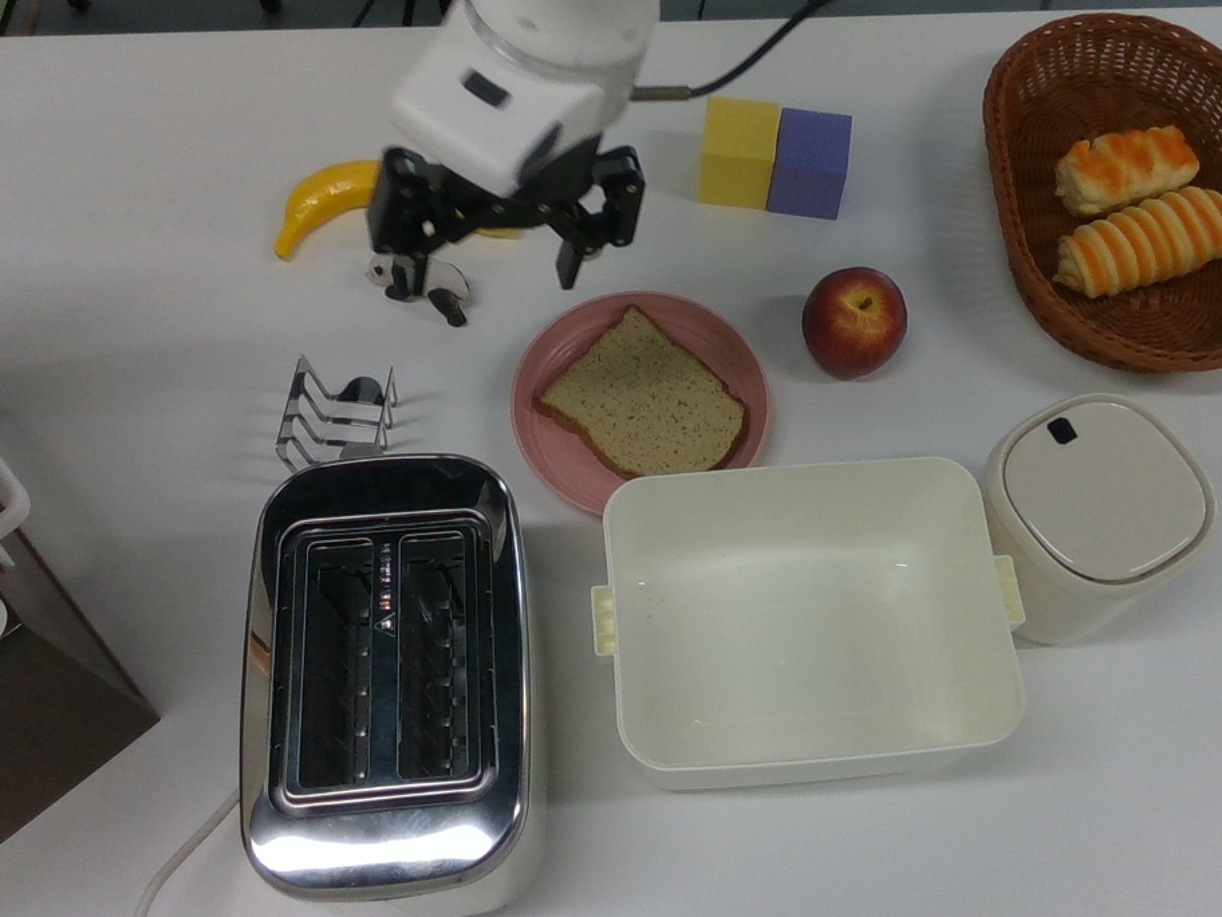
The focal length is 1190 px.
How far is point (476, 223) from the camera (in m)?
0.648
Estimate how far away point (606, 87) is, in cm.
54.8
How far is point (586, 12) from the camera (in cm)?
50.7
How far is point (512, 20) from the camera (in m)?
0.514
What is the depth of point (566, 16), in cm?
50.7
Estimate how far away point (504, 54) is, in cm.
52.8
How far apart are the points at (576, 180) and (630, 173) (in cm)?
5.2
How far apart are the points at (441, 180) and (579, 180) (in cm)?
7.4
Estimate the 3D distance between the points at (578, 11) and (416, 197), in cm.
16.2
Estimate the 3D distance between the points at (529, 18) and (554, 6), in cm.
1.3
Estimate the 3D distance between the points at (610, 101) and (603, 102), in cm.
0.6
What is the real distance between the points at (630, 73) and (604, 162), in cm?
10.7
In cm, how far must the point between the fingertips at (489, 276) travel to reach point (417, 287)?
4.8
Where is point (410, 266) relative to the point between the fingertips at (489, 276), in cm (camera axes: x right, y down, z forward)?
-3.9, 0.0, -4.0
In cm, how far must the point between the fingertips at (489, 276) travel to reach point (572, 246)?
5.6
